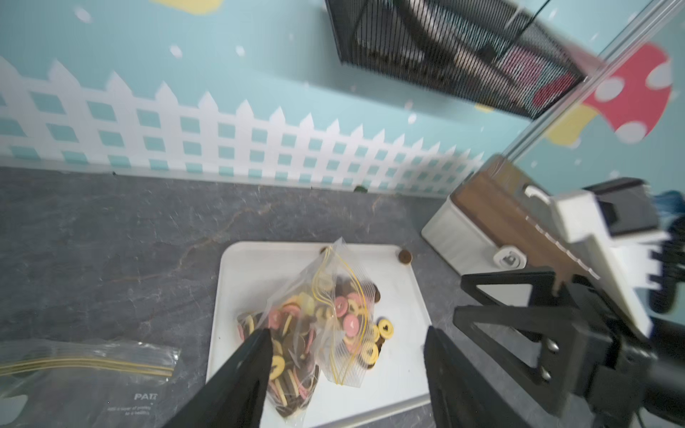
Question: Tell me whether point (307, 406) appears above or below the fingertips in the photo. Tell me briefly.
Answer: Point (307, 406) appears below the fingertips in the photo.

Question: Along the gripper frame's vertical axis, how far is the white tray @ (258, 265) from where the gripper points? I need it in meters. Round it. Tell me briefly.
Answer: The gripper should go 0.19 meters down.

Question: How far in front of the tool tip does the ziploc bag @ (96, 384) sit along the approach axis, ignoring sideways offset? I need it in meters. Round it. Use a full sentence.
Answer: The approach-axis offset between the TCP and the ziploc bag @ (96, 384) is 0.10 meters.

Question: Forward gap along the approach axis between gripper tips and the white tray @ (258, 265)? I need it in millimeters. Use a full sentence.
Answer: Ignoring sideways offset, the white tray @ (258, 265) is ahead of the fingertips along the gripper's pointing direction by 271 millimeters.

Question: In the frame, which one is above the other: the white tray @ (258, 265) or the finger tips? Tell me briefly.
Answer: The white tray @ (258, 265) appears above the finger tips in the frame.

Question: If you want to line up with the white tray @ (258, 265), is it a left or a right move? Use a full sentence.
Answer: To grasp the white tray @ (258, 265), the jaws have to slide left.

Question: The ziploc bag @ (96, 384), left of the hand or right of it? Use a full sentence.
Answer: The lateral correction needed for the ziploc bag @ (96, 384) is to the left.

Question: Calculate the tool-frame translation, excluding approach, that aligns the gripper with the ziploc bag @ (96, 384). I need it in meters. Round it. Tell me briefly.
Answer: You'd move 0.28 meters left and 0.20 meters down.

